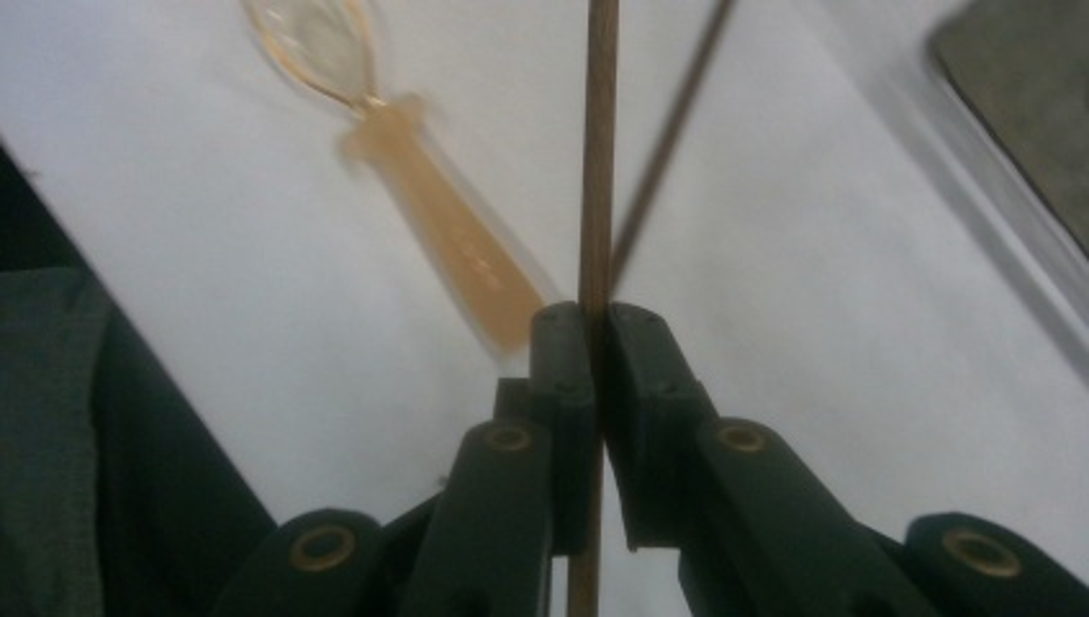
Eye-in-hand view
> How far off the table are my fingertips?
To bring its tips level with the table, the hand must descend 2.1 inches.
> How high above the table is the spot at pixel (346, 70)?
The spot at pixel (346, 70) is 0.0 inches above the table.
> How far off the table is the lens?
The camera is 6.5 inches above the table.
